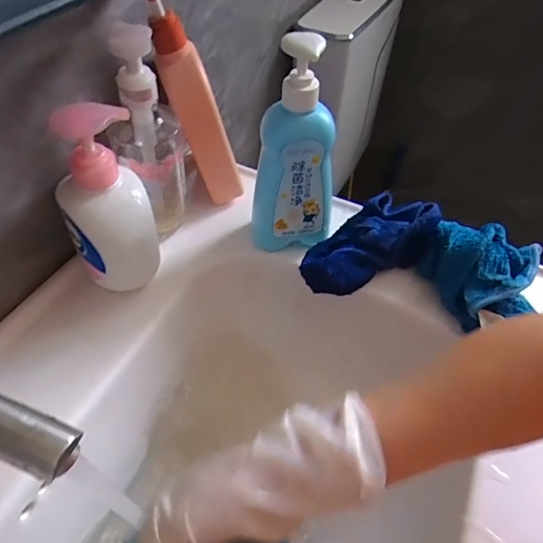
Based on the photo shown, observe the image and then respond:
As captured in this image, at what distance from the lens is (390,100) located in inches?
51.14

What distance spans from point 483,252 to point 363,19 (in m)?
0.65

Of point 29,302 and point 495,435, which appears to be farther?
point 29,302

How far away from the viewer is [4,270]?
399 mm

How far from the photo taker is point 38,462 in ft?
0.79

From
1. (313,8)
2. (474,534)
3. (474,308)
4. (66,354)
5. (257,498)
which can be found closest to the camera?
(257,498)

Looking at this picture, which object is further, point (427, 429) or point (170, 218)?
point (170, 218)

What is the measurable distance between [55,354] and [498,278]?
425mm

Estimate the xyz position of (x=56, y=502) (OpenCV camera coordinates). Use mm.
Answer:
(-195, 210, 413)

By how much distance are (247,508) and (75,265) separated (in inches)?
12.07

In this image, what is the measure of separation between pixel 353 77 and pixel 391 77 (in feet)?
0.79

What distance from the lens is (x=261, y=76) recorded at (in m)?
0.71

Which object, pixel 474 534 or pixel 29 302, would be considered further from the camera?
pixel 29 302

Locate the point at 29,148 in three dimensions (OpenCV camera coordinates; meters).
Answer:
(-0.205, -0.104, 0.384)

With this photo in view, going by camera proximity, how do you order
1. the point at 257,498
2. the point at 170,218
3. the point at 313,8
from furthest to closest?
the point at 313,8
the point at 170,218
the point at 257,498

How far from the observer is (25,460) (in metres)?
0.24

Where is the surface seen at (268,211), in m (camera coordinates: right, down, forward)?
(-0.003, -0.062, 0.467)

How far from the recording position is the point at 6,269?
1.312ft

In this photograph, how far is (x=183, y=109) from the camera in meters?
0.44

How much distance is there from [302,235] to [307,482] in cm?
27.5

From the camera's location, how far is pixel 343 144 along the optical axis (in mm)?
1206

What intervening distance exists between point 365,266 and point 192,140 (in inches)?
8.55

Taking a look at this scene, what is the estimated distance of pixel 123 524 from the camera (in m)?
0.43
